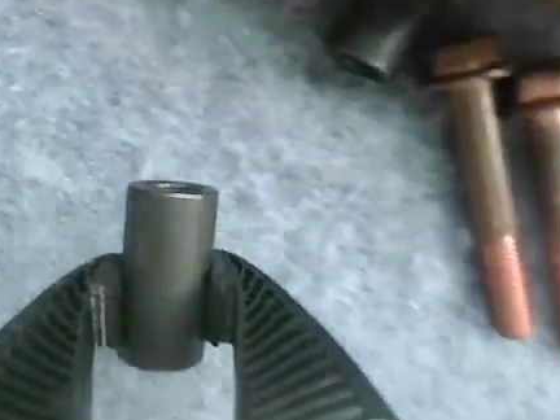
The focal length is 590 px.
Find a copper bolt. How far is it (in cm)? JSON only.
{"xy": [468, 68], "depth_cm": 12.8}
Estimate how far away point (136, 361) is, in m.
0.114
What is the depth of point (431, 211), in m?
0.144
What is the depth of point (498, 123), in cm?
13.4
